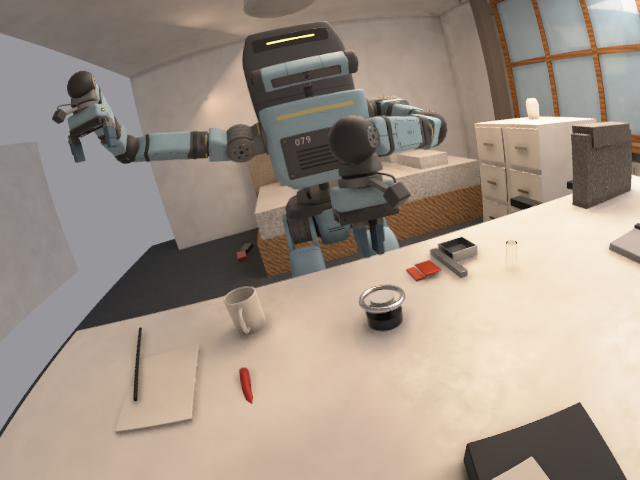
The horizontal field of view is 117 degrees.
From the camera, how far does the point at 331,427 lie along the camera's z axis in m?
0.446

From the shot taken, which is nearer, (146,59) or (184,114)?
(146,59)

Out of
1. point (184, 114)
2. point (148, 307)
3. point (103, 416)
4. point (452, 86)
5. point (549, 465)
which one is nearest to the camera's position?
point (549, 465)

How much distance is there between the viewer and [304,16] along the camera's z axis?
3.331 metres

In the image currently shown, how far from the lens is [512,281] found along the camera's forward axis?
0.681m

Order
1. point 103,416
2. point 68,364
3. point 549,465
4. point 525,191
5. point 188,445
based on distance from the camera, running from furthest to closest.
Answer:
1. point 525,191
2. point 68,364
3. point 103,416
4. point 188,445
5. point 549,465

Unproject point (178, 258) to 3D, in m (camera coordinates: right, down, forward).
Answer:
(-1.964, 0.257, 4.054)

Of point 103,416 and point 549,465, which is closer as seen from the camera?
point 549,465

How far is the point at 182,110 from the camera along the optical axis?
384.7cm

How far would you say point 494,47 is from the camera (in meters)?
2.973

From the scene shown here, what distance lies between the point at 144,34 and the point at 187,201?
95.57 inches

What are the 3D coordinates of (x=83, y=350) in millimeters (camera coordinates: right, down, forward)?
(-791, 370, 796)

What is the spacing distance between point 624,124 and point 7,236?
6589mm

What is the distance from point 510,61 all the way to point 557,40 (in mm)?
841

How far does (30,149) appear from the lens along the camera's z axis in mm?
3863

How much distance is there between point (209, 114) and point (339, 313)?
4.035m

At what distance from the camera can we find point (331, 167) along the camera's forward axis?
1079mm

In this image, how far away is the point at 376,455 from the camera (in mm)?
377

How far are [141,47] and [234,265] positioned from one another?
9.137ft

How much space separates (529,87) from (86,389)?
4.380 m

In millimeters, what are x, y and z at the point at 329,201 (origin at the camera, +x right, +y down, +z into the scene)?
(39, -159, 1290)

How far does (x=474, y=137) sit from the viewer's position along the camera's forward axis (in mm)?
4340

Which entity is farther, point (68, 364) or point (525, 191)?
point (525, 191)
